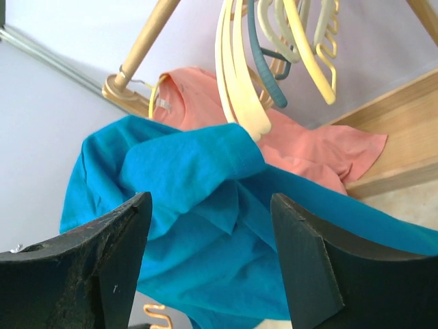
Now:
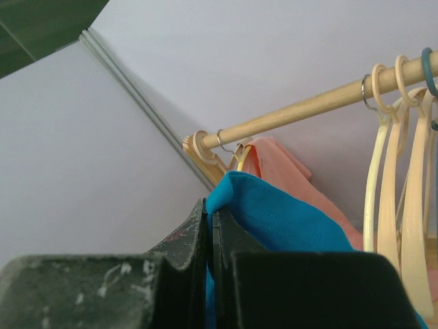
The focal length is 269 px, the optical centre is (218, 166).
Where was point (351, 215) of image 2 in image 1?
[305, 120]
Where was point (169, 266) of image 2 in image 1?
on the gripper
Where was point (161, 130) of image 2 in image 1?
[110, 102]
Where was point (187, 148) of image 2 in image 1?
[105, 94]
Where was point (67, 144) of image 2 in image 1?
[22, 136]
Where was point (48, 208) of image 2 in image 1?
[22, 194]
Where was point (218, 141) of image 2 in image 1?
[123, 75]
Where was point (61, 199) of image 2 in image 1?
[32, 184]
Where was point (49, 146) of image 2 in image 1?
[5, 141]
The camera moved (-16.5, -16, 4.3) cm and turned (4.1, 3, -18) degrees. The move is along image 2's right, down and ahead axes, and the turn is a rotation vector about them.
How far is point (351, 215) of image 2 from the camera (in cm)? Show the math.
Match in image 1: (305, 120)
Lens distortion: small
With the camera's turn undone = (305, 120) rotated by (-4.1, -3, 18) degrees = (296, 166)
Shift in x = 296 - 351 = -55 px
Pixels from centre = 296 - 218 = 78 px
Depth = (focal length * move right - pixels from centre * move ahead) / shift = (269 * (-16.5) - 78 * 4.3) / (-55) = (-4438.5 - 335.4) / (-55) = -4773.9 / (-55) = 86.8 cm
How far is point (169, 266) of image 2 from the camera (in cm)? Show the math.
Match in image 1: it moves with the camera, so can't triangulate
Estimated depth ≈ 3.4 cm
